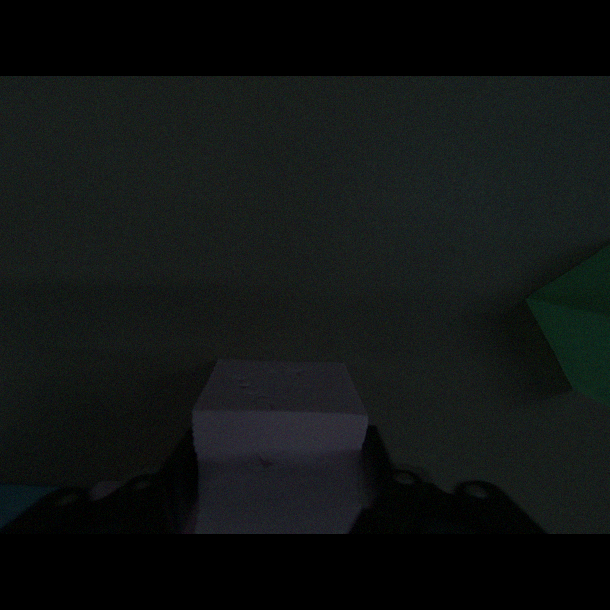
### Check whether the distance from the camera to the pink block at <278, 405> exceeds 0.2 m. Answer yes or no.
no

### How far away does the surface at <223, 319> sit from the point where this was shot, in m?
0.177 m

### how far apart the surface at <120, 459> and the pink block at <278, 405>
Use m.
0.114 m

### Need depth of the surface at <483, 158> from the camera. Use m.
0.174 m

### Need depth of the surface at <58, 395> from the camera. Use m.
0.182 m

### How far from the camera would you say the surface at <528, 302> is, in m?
0.184 m

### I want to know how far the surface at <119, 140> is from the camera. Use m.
0.165 m

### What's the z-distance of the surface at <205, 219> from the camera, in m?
0.171 m

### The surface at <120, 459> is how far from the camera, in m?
0.188 m

